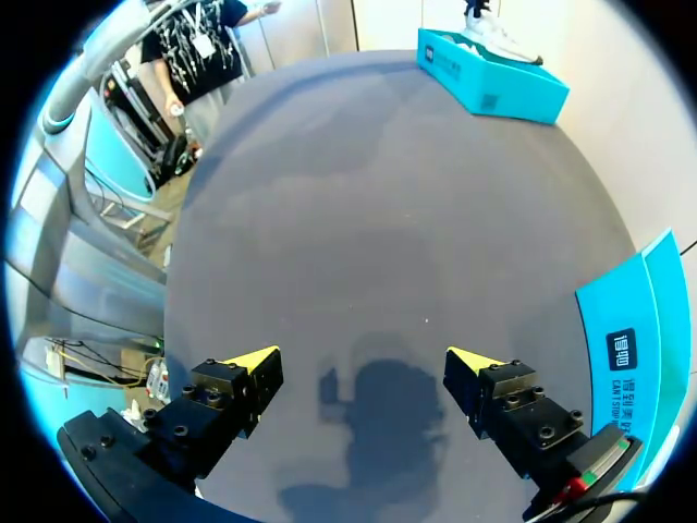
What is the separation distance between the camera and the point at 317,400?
22.2cm

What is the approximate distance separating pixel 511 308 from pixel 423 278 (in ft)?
0.40

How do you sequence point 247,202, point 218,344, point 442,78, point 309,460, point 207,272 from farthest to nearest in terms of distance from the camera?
point 442,78, point 247,202, point 207,272, point 218,344, point 309,460

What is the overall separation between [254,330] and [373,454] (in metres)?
0.21

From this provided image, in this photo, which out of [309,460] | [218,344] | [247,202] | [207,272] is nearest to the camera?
[309,460]

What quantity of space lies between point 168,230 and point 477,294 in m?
2.08

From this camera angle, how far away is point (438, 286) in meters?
0.26

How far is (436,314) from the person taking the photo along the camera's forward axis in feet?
0.81

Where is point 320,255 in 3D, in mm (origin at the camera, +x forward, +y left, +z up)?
(285, 54, 16)

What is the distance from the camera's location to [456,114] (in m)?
0.38

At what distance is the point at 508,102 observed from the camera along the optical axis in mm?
337

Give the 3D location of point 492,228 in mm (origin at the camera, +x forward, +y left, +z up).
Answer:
(279, -178, 55)

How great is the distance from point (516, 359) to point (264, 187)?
442 millimetres

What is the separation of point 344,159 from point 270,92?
1.513 ft

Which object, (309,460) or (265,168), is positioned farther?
(265,168)

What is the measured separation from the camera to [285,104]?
447 mm

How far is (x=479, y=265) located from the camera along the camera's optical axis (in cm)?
26.2

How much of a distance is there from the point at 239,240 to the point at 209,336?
0.15m

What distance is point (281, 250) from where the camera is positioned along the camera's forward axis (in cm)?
29.2

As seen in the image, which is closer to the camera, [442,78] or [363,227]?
[363,227]

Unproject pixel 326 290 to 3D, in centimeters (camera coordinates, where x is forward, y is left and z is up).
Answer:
(26.7, 4.4, -2.6)

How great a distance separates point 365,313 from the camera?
0.835 feet
